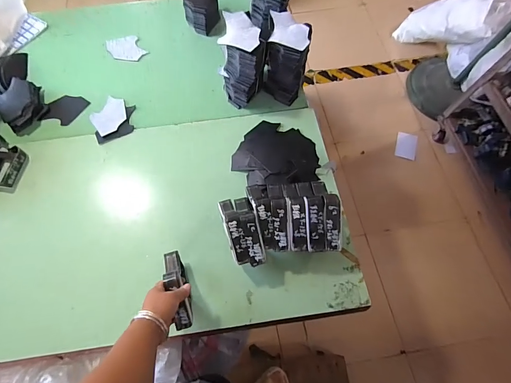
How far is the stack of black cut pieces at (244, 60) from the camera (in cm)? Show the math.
Edge pixels: (241, 11), (241, 108)
Physical size ≈ 26.1 cm
Size in the image = 108 - 11 = 97 px
Focal length ≈ 310 px
Depth = focal length · physical size / size in the image = 310 · 26.1 / 97 = 83.4 cm
